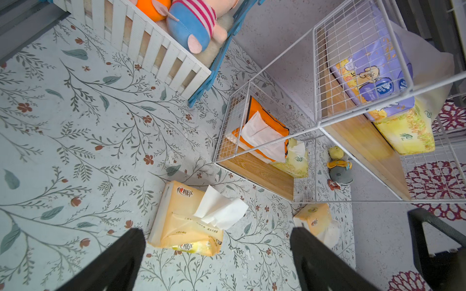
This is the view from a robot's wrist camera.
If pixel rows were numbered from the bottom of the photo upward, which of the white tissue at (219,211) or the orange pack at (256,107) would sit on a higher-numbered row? The orange pack
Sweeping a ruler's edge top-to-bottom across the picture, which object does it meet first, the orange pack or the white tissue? The orange pack
